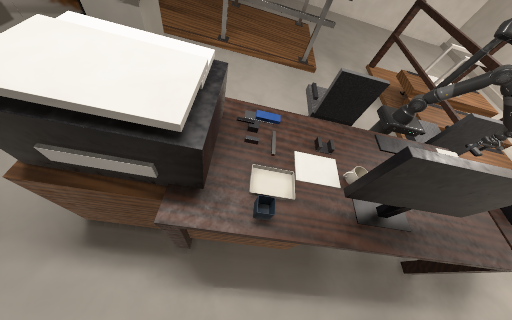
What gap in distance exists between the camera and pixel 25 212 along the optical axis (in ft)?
4.507

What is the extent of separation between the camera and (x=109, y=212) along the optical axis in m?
1.213

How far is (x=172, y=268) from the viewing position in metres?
1.389

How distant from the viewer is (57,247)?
1.308 m

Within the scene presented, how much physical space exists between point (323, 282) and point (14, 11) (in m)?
3.863

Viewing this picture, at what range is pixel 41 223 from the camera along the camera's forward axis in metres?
1.360

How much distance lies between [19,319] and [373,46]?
273.14 inches

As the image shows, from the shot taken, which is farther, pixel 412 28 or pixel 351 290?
pixel 412 28

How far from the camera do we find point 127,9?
5.889 feet

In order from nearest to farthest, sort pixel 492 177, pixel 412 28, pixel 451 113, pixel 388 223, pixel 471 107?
pixel 492 177
pixel 388 223
pixel 451 113
pixel 471 107
pixel 412 28

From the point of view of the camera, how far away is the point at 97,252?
1.342 m

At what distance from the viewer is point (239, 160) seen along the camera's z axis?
1.125 m

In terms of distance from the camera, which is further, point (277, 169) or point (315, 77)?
point (315, 77)

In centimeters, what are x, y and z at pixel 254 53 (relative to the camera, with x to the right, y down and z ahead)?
(-2.6, -182.5, 317.9)

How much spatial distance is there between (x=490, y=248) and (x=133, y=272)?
2.393 m

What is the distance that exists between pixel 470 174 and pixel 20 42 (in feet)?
5.597

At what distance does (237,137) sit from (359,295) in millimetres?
1674

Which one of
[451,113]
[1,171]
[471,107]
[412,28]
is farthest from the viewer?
[412,28]

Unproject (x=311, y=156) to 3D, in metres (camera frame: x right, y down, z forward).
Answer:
(0.376, -0.024, 1.257)

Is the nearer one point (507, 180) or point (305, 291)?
point (507, 180)

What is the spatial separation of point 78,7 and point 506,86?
4411 millimetres

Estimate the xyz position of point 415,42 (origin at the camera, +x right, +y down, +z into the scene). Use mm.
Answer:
(4958, -3652, 5768)

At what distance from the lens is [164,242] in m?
1.466
